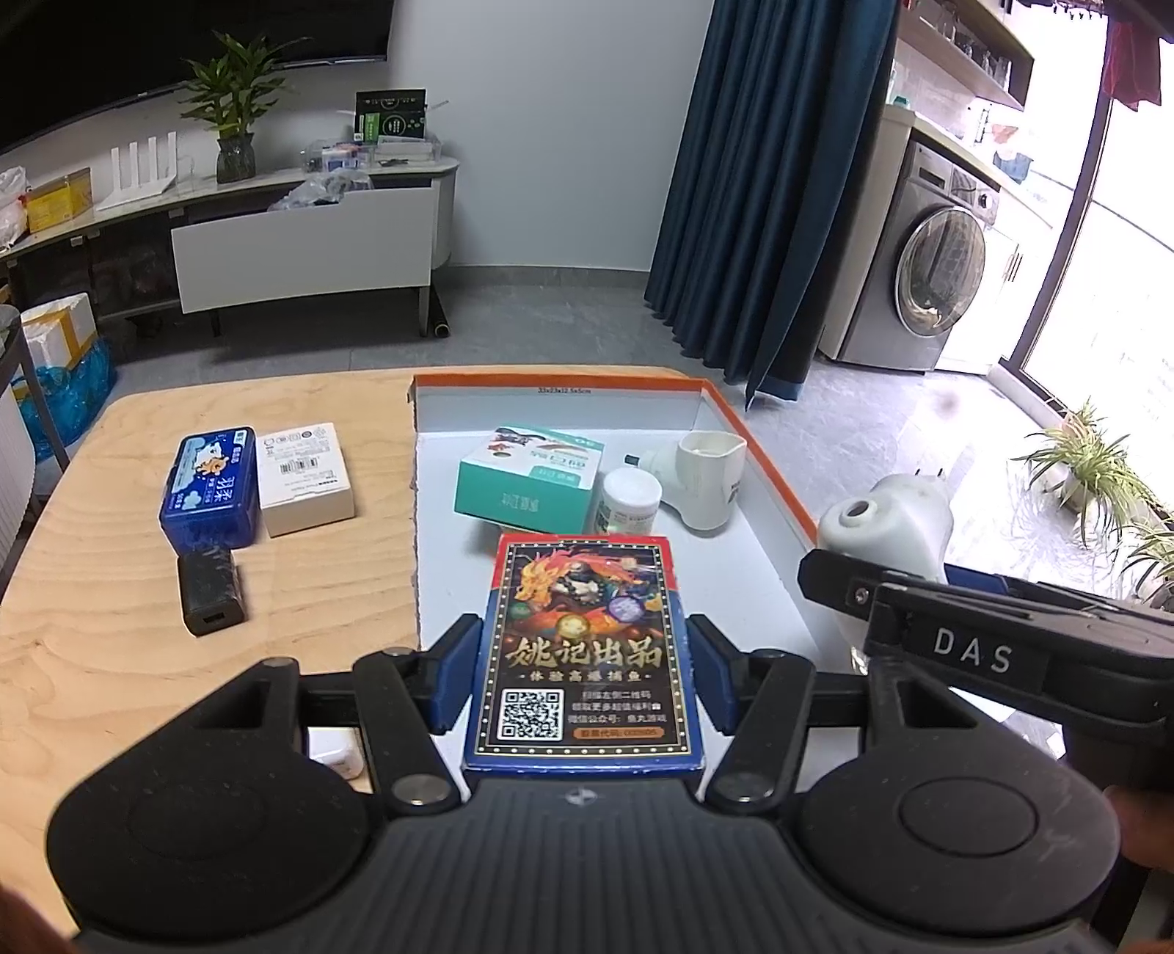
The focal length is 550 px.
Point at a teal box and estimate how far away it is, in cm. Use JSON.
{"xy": [525, 489], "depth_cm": 28.0}
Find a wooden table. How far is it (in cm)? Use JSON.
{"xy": [147, 661], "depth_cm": 21.6}
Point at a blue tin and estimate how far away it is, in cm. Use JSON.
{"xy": [211, 489], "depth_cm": 27.5}
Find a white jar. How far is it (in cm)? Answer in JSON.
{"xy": [628, 503], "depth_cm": 28.9}
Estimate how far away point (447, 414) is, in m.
0.39
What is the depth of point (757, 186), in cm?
112.4
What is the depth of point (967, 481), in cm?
129.6
